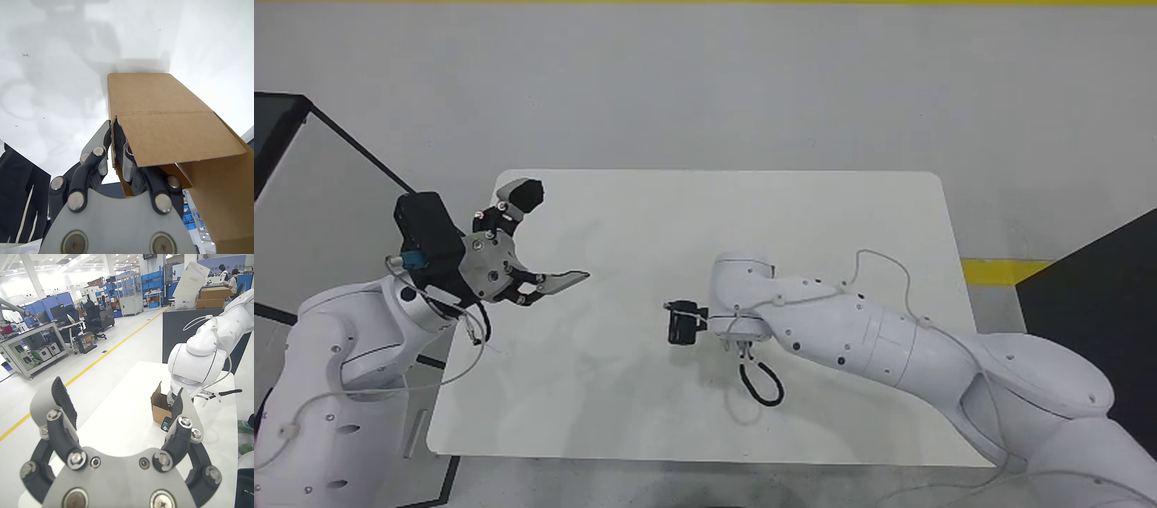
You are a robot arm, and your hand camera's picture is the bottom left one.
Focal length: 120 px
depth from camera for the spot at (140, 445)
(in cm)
43.8 cm
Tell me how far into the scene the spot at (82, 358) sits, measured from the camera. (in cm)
283.8 cm
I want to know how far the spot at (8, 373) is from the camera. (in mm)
3009 mm
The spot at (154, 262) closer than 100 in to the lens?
no
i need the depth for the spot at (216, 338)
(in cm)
22.5 cm
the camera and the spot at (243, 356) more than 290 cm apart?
no
